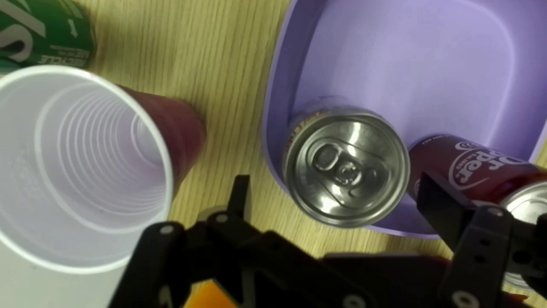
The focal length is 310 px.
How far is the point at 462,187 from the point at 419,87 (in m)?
0.10

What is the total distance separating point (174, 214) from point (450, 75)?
0.24m

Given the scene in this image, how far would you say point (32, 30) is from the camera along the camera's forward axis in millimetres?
175

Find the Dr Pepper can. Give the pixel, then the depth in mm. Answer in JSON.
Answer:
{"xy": [474, 164], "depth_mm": 169}

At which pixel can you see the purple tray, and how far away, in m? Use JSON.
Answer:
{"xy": [410, 64], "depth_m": 0.231}

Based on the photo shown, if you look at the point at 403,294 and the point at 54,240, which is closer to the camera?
the point at 403,294

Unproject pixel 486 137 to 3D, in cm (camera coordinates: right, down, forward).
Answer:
(16.1, -1.3, 23.9)

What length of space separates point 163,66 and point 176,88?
0.02 metres

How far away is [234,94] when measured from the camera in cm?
24.3

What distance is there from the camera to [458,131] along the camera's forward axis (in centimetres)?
23.9

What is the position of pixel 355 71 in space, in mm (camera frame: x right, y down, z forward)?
(60, -62, 234)

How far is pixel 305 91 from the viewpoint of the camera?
0.24 m

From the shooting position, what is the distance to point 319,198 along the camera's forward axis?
141 millimetres

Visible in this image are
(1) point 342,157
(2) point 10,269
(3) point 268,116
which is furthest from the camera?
(2) point 10,269

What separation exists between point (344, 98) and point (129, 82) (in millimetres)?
167

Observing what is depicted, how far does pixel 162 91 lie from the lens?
24.4 centimetres

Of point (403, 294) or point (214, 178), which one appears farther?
point (214, 178)

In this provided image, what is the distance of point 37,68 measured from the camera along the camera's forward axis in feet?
0.40

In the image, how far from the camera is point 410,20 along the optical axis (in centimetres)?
22.5
